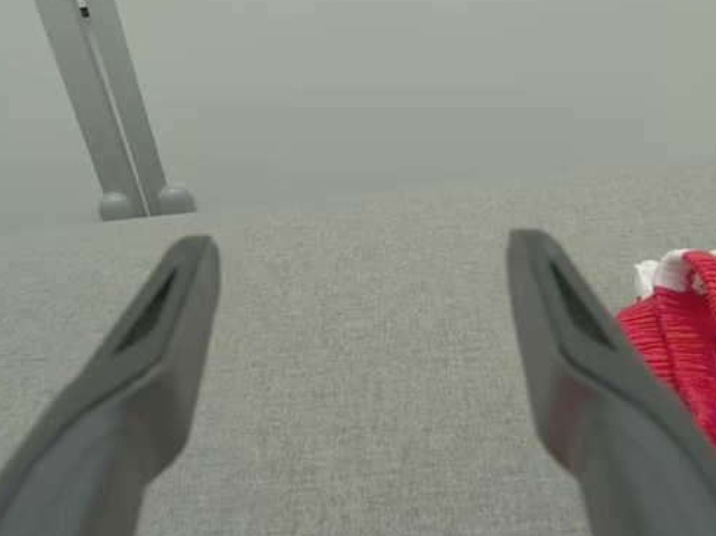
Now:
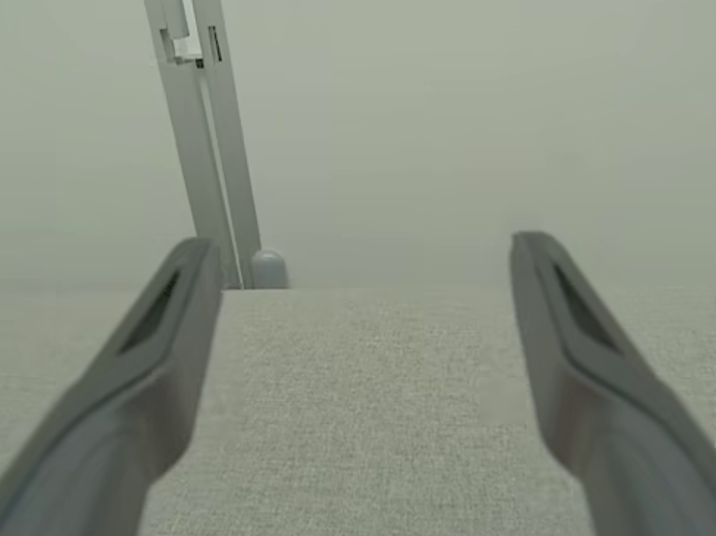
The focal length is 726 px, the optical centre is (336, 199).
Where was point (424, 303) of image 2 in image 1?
[316, 210]
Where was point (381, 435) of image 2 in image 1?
[266, 337]
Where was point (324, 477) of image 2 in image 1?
[206, 383]
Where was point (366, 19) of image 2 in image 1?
out of view
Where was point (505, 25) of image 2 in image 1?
out of view
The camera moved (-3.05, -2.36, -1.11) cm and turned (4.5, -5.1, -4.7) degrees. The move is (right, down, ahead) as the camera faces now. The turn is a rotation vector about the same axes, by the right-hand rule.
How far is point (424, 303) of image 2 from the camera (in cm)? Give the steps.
In image 1: (316, 210)
Lens distortion: small
Without the rotation = (316, 210) rotated by (-4.5, 5.1, 4.7) degrees = (378, 268)
Parallax in x = 378 - 424 = -46 px
Pixels from centre = 378 - 336 = 42 px
Depth = (focal length * move right - pixels from centre * move ahead) / parallax = (726 * (-3.05) - 42 * (-1.11)) / (-46) = (-2214.3 - (-46.62)) / (-46) = -2167.68 / (-46) = 47.1 cm
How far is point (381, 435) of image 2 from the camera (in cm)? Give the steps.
In image 1: (266, 337)
Lens distortion: small
Without the rotation = (266, 337) rotated by (-4.5, 5.1, 4.7) degrees = (317, 392)
Parallax in x = 317 - 381 = -64 px
Pixels from centre = 317 - 336 = -19 px
Depth = (focal length * move right - pixels from centre * move ahead) / parallax = (726 * (-3.05) - (-19) * (-1.11)) / (-64) = (-2214.3 - 21.09) / (-64) = -2235.39 / (-64) = 34.9 cm
